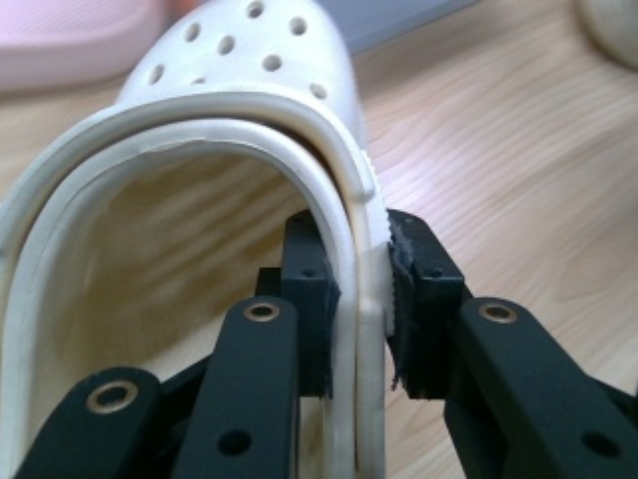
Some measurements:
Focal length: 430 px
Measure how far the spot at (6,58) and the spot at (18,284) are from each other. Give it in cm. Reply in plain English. The 3D distance between the spot at (6,58) and the spot at (18,284) comes to 17.0 centimeters.
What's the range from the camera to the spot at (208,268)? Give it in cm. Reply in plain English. The spot at (208,268) lies at roughly 17.2 centimeters from the camera.
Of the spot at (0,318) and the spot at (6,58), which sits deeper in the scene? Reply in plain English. Out of the spot at (0,318) and the spot at (6,58), the one further from the camera is the spot at (6,58).
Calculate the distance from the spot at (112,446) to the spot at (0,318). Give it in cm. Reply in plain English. In the real scene, the spot at (112,446) and the spot at (0,318) are separated by 5.5 centimeters, point to point.
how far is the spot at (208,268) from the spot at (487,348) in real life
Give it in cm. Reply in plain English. The distance of the spot at (487,348) from the spot at (208,268) is about 12.8 centimeters.
